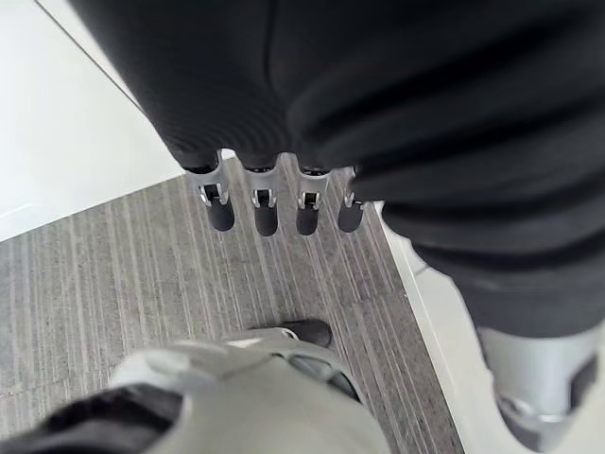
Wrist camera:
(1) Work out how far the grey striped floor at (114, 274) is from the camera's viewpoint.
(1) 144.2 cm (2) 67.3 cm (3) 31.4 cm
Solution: (2)
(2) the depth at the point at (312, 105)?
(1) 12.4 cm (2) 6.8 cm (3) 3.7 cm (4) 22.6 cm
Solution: (2)
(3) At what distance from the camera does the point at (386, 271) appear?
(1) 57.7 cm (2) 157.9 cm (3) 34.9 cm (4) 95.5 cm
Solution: (1)
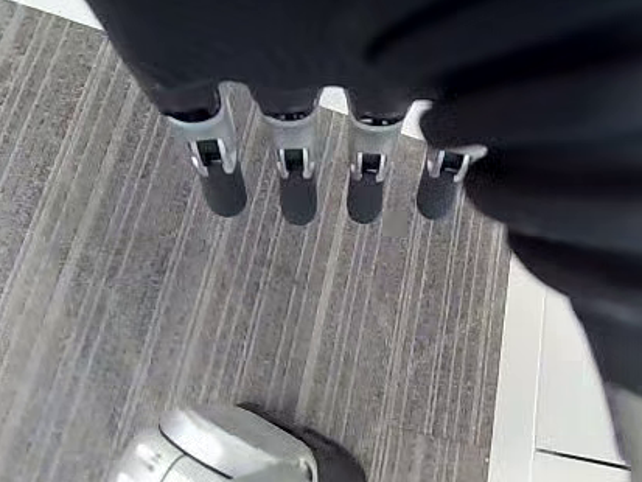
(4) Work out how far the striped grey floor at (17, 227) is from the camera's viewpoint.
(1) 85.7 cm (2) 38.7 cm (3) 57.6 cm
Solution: (3)
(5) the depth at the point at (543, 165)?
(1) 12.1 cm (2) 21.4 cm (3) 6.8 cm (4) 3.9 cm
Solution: (3)
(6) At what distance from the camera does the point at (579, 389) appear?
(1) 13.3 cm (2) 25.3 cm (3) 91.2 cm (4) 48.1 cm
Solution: (4)
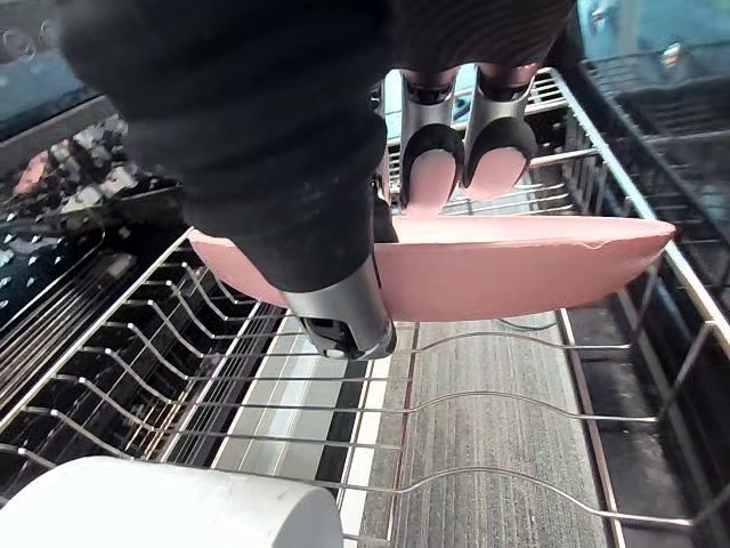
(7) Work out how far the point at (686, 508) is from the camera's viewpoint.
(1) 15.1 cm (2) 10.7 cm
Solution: (1)
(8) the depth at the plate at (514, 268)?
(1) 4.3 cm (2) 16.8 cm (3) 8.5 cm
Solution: (3)
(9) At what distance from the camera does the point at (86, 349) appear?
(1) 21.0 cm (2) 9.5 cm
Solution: (1)
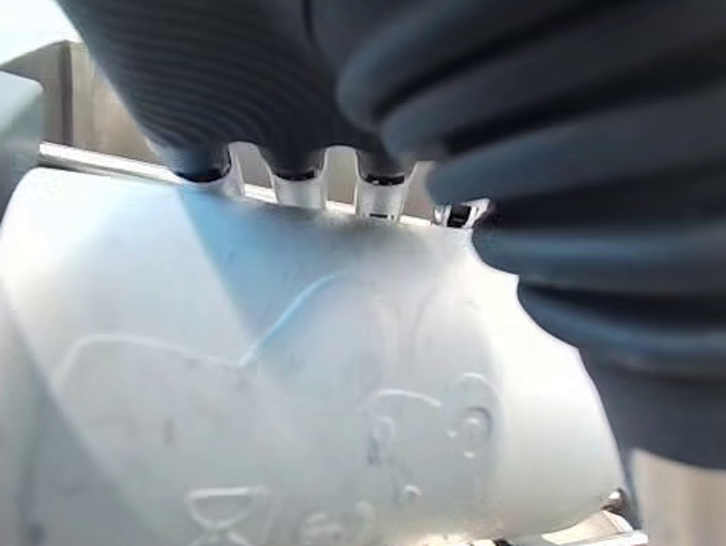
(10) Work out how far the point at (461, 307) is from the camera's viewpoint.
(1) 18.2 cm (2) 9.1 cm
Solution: (2)
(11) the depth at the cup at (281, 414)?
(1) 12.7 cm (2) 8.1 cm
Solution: (2)
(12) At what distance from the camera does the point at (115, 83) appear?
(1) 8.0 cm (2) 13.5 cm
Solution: (1)
